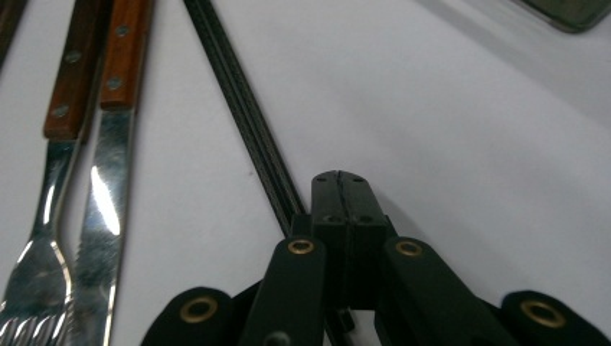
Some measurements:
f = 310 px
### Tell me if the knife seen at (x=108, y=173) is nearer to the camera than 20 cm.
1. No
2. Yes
2.

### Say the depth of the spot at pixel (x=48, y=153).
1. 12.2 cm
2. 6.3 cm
1.

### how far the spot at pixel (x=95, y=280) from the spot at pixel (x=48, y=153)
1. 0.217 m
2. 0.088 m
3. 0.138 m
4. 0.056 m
4.

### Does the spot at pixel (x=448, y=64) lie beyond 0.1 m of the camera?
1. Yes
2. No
1.

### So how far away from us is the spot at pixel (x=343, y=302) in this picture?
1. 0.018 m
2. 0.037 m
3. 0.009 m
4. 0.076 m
4.

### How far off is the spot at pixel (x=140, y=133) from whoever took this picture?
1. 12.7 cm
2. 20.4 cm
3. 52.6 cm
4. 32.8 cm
1.

